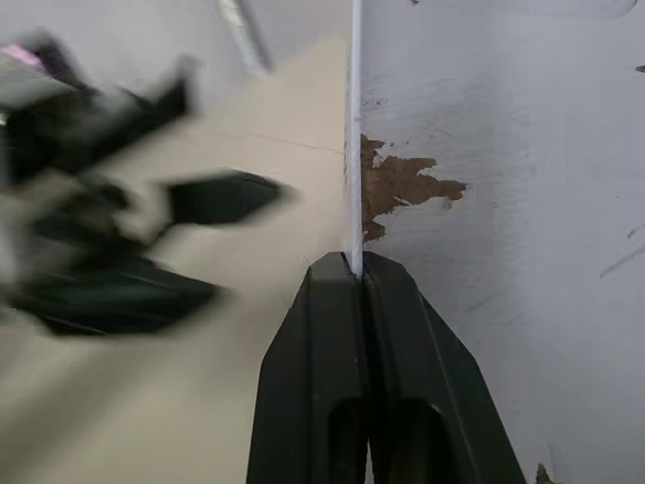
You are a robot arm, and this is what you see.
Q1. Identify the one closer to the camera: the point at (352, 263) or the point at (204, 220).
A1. point at (352, 263)

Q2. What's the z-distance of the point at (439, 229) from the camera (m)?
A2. 0.112

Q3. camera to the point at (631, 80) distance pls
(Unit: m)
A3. 0.137

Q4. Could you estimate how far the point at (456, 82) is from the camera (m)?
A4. 0.131

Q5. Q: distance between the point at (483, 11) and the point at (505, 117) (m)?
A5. 0.043

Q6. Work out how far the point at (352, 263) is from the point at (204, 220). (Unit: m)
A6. 0.147

